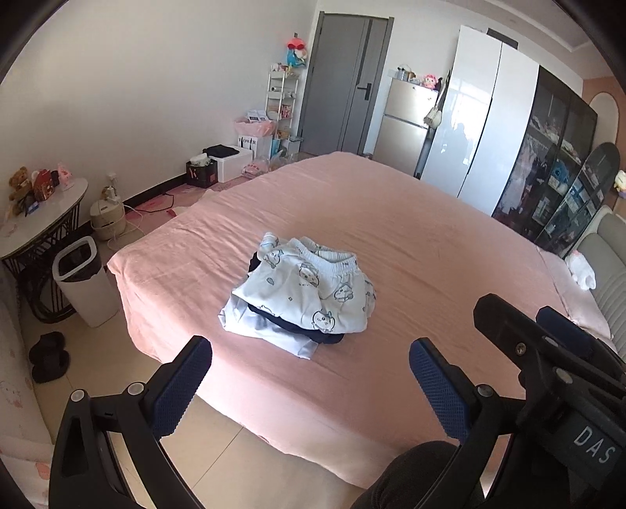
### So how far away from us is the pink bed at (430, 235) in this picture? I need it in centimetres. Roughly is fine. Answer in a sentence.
The distance between the lens and the pink bed at (430, 235) is 76 cm.

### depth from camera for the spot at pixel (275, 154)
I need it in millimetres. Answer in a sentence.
The spot at pixel (275, 154) sits 2213 mm from the camera.

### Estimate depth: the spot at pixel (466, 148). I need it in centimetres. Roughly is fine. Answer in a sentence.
In this image, the depth of the spot at pixel (466, 148) is roughly 146 cm.

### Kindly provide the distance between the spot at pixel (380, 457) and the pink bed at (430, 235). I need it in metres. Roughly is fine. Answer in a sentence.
The distance from the spot at pixel (380, 457) to the pink bed at (430, 235) is 0.70 m.

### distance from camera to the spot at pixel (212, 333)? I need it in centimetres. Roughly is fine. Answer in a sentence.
In this image, the depth of the spot at pixel (212, 333) is roughly 37 cm.

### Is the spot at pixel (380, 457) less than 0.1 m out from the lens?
No

